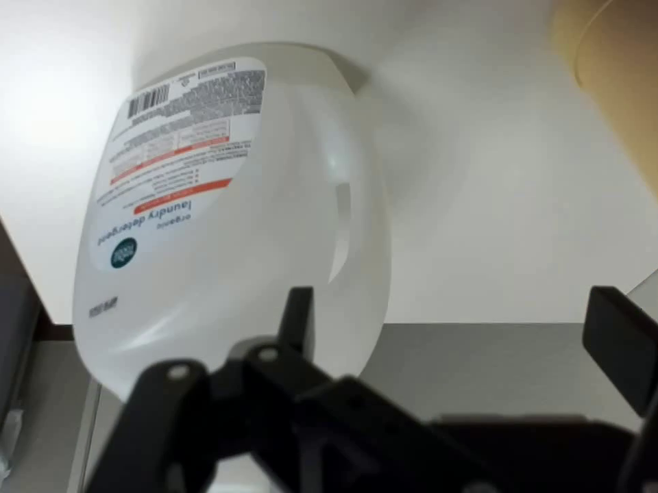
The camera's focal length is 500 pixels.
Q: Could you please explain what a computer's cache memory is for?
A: Cache memory keeps frequently used data close to the processor so it can be accessed more quickly.
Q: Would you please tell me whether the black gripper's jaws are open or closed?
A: The gripper's jaws are open, with a wide gap between them.
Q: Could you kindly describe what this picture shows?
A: A black gripper is seen over a white surface holding a pale laundry detergent container with a printed label, with part of a tan rounded object at the upper right.
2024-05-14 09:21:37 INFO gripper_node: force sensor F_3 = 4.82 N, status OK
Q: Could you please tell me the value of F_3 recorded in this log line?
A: The log line records F_3 as 4.82 N.
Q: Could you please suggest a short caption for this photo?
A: Gripper above a white jug
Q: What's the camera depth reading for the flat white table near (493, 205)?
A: 0.512 metres.
